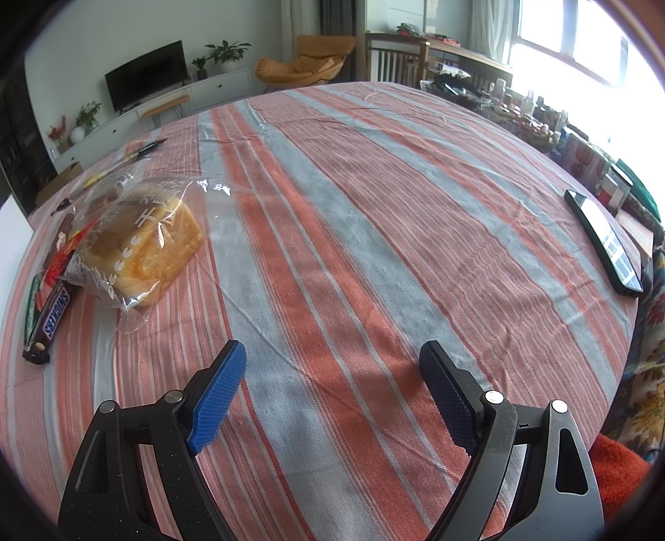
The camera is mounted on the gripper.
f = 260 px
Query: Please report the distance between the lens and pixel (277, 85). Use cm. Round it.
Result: About 146cm
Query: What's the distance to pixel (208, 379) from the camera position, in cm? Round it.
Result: About 8cm
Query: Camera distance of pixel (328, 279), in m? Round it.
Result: About 0.15m
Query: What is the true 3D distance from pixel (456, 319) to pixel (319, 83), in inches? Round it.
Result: About 77in
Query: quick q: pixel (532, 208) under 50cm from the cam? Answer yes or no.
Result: Yes
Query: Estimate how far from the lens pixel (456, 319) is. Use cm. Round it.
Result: About 13cm
